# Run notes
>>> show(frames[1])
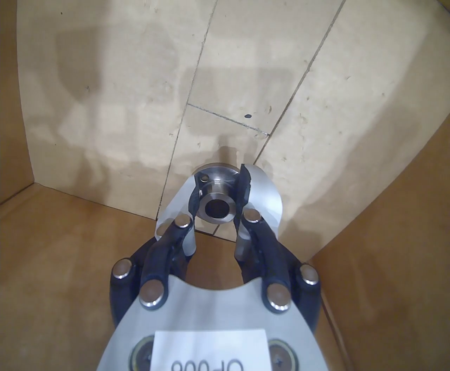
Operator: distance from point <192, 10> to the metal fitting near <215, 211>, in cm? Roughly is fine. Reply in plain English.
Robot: Straight-line distance, point <192, 10> to the metal fitting near <215, 211>: 12 centimeters.
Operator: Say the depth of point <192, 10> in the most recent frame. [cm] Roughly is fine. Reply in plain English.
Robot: From the lens, point <192, 10> in the most recent frame is about 8 centimeters away.
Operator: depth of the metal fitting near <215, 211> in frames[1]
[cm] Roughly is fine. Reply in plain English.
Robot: The range from the camera to the metal fitting near <215, 211> in frames[1] is 12 centimeters.
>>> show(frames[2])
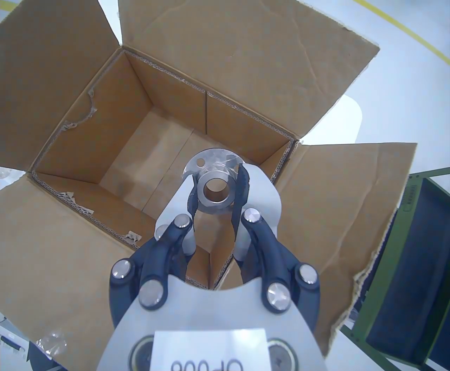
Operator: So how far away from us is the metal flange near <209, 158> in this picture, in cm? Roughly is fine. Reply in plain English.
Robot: The metal flange near <209, 158> has a depth from the camera of 13 centimeters.
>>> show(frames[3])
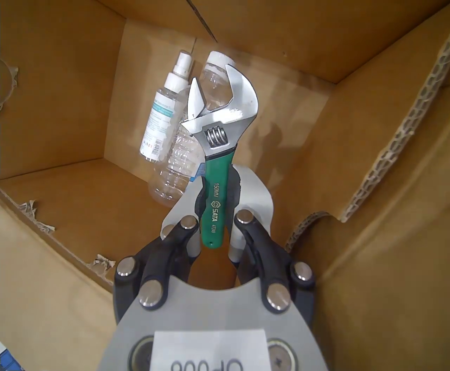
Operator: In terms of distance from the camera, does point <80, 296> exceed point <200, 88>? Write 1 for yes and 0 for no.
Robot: 1
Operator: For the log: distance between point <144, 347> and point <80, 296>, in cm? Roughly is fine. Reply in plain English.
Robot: From point <144, 347> to point <80, 296> it is 14 centimeters.
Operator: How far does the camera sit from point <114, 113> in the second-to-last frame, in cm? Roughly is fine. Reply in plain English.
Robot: In camera coordinates, point <114, 113> in the second-to-last frame has a depth of 31 centimeters.
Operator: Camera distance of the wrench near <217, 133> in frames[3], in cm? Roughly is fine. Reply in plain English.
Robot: The depth of the wrench near <217, 133> in frames[3] is 10 centimeters.
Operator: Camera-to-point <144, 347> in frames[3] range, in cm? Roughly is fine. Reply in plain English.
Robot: Point <144, 347> in frames[3] has a depth from the camera of 5 centimeters.
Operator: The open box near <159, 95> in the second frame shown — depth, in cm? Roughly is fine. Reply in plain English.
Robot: Looking through the camera, the open box near <159, 95> in the second frame shown is about 33 centimeters away.
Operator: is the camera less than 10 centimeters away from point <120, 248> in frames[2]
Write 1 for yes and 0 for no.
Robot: 0
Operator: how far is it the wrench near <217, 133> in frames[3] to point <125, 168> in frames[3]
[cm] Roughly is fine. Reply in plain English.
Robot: distance from the wrench near <217, 133> in frames[3] to point <125, 168> in frames[3] is roughly 25 centimeters
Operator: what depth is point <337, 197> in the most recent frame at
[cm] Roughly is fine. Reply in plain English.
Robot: Looking through the camera, point <337, 197> in the most recent frame is about 8 centimeters away.
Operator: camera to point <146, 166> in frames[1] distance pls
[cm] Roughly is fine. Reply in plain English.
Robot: The distance between the camera and point <146, 166> in frames[1] comes out to 13 centimeters.
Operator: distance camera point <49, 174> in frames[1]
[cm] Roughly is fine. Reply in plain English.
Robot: Point <49, 174> in frames[1] sits 13 centimeters from the camera.
